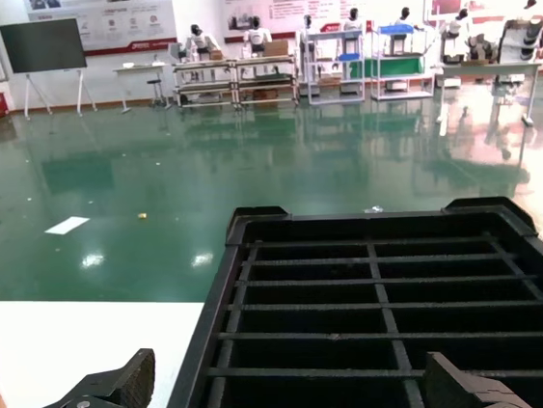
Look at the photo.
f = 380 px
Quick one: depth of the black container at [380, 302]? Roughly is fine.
0.4 meters
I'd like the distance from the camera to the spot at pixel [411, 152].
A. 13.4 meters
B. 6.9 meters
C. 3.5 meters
C.
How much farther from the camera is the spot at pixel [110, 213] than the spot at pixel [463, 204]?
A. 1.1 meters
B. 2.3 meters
B.
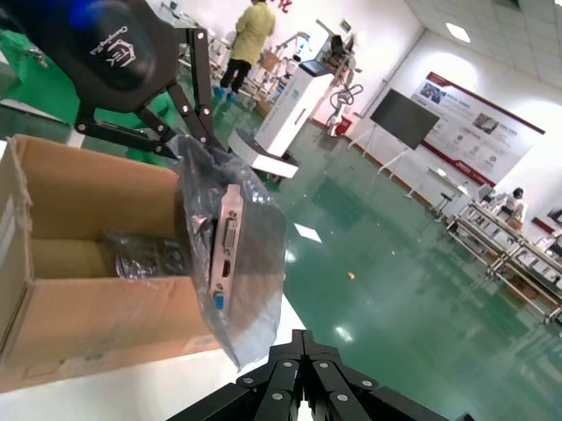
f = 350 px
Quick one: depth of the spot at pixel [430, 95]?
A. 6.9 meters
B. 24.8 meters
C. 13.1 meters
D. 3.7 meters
A.
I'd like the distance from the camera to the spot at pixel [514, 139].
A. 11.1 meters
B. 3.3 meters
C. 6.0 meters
C.
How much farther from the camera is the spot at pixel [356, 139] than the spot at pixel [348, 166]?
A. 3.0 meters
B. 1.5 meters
B.
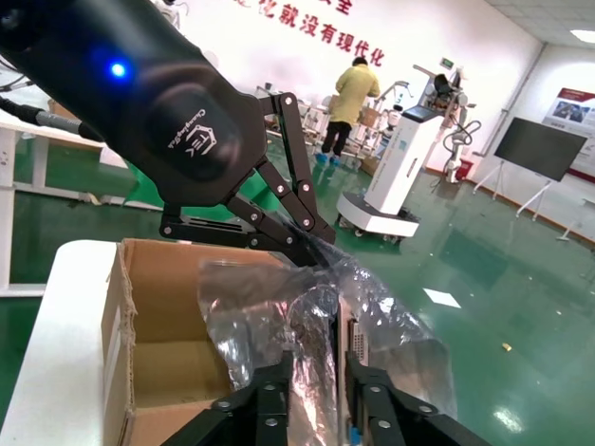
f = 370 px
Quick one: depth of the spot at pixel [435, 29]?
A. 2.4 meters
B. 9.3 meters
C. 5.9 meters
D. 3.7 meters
C.
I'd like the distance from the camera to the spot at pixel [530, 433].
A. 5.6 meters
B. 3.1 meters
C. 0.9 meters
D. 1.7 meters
D.
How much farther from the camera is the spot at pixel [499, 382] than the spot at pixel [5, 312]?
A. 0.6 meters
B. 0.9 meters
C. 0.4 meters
A.
